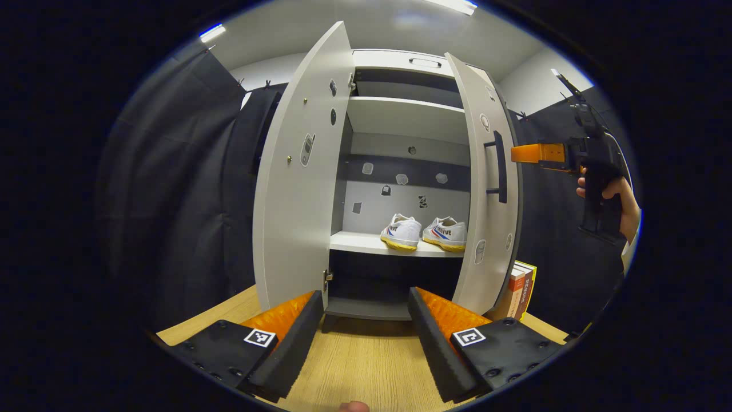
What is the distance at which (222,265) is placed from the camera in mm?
734

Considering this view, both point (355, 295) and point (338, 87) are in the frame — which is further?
point (355, 295)

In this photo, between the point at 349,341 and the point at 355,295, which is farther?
the point at 355,295

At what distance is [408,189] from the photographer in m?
0.705

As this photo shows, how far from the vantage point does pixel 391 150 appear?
700mm

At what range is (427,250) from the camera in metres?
0.411

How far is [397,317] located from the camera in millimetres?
420

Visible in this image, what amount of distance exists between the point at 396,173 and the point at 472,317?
670mm

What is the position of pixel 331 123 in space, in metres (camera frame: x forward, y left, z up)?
(0.325, 0.066, 0.195)

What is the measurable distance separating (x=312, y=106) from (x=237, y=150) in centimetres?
90.3

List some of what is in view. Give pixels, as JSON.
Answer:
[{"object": "wooden floor", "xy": [361, 367]}]

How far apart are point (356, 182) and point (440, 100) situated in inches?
21.06

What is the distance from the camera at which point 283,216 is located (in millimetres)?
193

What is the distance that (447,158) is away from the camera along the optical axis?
2.246ft

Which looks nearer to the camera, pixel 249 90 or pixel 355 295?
pixel 355 295

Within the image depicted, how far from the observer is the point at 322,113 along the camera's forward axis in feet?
0.884

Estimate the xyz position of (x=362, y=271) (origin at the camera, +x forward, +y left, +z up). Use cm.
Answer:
(69.6, 0.7, -28.3)

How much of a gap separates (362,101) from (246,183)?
77.8cm
